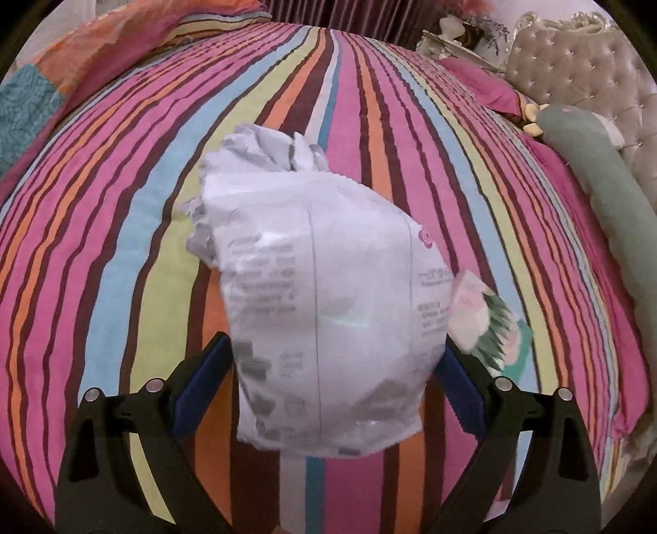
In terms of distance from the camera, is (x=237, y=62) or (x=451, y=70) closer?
(x=237, y=62)

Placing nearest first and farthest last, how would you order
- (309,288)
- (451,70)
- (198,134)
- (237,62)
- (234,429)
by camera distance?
(309,288)
(234,429)
(198,134)
(237,62)
(451,70)

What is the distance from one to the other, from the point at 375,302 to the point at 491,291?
0.342 ft

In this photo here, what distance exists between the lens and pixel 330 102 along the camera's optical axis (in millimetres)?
250

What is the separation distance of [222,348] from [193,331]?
1.12 inches

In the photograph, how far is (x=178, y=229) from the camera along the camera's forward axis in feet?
0.443

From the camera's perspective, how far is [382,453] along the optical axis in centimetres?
9.9

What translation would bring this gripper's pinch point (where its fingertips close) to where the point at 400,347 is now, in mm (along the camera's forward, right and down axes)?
(-50, 25, -8)

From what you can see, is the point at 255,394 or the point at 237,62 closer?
the point at 255,394

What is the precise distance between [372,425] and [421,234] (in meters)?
0.079

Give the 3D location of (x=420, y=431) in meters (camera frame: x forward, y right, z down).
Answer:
(0.107, 0.049, 0.087)

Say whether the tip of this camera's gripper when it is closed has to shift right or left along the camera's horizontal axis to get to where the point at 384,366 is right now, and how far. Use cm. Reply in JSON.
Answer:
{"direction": "right", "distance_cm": 1.9}

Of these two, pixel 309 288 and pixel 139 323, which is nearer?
pixel 309 288

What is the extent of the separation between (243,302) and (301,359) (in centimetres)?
2.4

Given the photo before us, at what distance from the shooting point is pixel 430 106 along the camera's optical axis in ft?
1.095

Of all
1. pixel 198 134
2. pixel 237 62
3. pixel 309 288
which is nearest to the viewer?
pixel 309 288

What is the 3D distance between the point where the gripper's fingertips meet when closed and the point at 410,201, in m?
0.123

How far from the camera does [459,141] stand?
284 millimetres

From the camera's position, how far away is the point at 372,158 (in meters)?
0.206

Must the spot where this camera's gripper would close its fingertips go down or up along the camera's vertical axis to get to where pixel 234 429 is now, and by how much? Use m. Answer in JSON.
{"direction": "down", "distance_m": 0.040}

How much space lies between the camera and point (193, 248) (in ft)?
0.342

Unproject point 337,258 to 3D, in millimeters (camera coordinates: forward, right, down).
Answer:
(72, 3, -2)

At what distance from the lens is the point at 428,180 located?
21.1 centimetres

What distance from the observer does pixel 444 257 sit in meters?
0.167

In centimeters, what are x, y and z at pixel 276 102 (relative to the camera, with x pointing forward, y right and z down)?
(22.7, -5.6, -17.7)

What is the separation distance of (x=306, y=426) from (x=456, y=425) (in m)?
0.095

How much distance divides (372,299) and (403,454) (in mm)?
93
